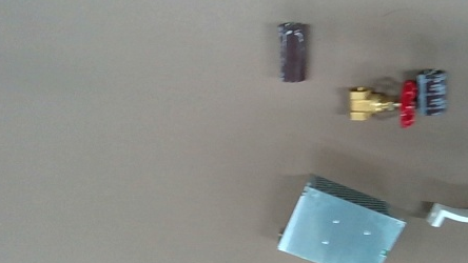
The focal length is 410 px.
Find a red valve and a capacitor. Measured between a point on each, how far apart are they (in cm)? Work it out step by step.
Red valve: at (391, 100), depth ~ 45.7 cm
Capacitor: at (293, 52), depth ~ 44.0 cm
Difference across the image ~ 12.0 cm
Depth difference = 45.7 - 44.0 = 1.7 cm
Total distance = sqrt(difference across the image**2 + depth difference**2) = sqrt(12.0**2 + 1.7**2) = 12.1 cm
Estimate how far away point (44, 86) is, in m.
0.490
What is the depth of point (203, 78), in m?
0.480
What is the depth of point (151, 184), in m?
0.534
